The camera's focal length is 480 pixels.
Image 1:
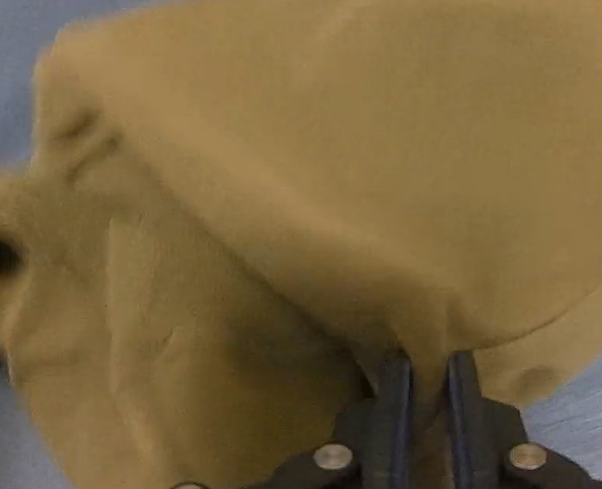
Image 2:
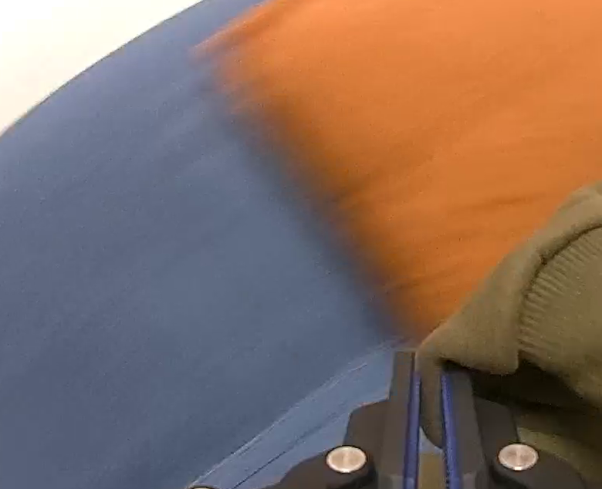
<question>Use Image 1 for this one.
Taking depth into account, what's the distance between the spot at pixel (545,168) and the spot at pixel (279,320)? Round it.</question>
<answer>11 cm</answer>
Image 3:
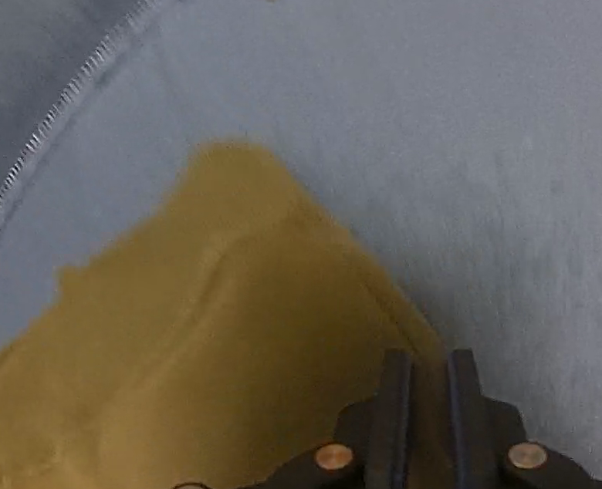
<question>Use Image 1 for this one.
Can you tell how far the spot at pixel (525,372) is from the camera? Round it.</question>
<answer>13 cm</answer>
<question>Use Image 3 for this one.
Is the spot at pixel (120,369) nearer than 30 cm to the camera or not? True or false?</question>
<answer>True</answer>
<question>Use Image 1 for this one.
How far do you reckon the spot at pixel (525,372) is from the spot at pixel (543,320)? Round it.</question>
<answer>2 cm</answer>
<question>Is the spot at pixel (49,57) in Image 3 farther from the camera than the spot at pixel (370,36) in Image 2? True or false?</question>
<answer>False</answer>
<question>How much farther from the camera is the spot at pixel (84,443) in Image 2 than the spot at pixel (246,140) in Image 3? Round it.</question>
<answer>22 cm</answer>
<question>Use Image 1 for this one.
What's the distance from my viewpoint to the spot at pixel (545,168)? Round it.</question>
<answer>14 cm</answer>
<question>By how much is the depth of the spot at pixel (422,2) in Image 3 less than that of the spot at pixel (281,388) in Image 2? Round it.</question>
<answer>28 cm</answer>
